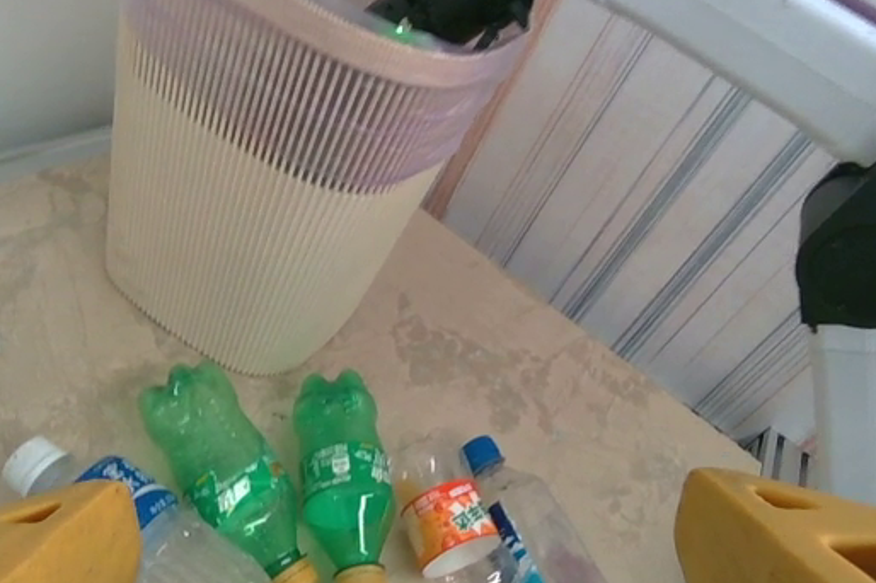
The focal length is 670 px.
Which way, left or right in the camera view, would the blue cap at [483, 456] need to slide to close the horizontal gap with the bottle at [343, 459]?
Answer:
left
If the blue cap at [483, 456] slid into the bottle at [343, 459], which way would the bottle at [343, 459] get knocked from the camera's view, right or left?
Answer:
left
